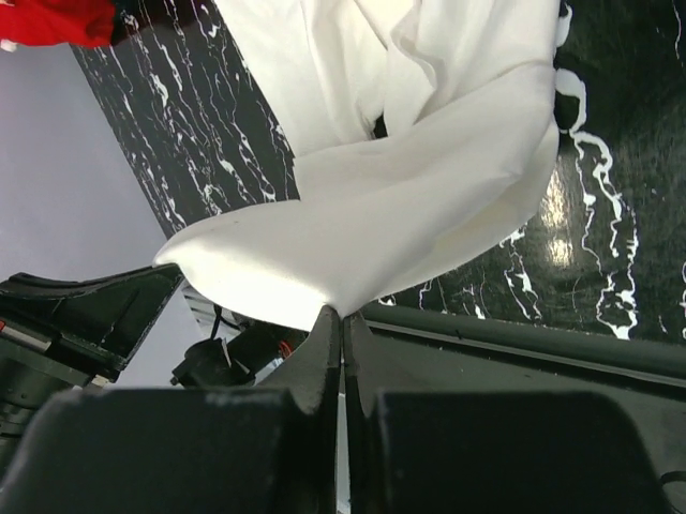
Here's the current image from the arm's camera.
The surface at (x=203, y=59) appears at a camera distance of 448mm.
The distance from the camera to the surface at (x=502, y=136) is 226mm.
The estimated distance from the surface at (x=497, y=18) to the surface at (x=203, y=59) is 333mm.
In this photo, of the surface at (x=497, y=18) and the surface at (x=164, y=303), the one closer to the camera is the surface at (x=497, y=18).
